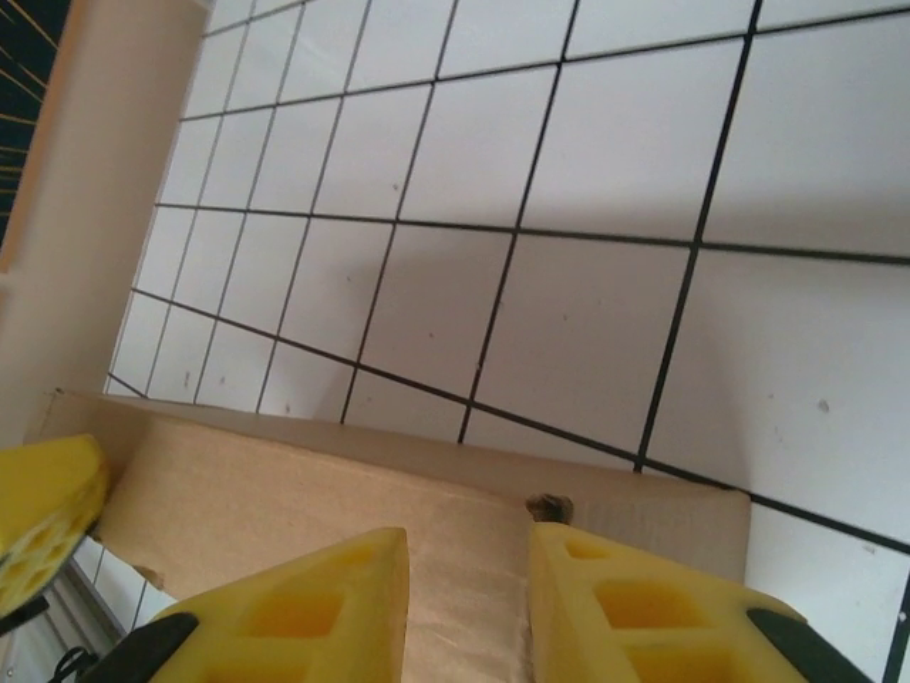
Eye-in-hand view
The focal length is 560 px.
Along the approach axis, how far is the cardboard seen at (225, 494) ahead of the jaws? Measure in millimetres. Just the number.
63
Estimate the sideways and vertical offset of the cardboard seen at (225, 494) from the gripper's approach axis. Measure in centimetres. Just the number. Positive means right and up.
-7.2, -4.3
